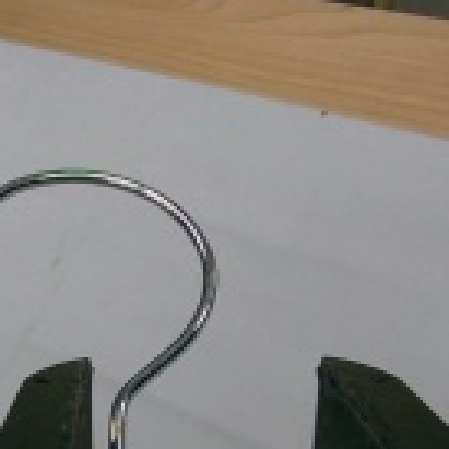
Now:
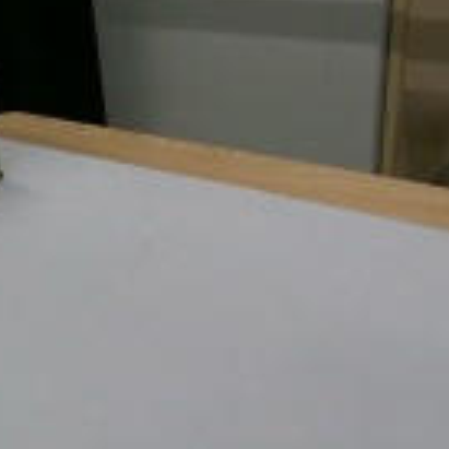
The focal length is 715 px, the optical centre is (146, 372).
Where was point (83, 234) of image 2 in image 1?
out of view
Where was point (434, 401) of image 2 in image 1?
out of view
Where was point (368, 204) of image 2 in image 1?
out of view
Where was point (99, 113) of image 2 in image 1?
out of view
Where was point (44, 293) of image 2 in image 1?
out of view
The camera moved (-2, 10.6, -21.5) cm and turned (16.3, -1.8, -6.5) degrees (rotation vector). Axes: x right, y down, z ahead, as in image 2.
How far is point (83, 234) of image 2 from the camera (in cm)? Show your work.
Same point in image 1: out of view, so can't triangulate
Depth ≈ 47.4 cm
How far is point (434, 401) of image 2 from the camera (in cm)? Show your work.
Same point in image 1: out of view, so can't triangulate
Depth ≈ 31.0 cm
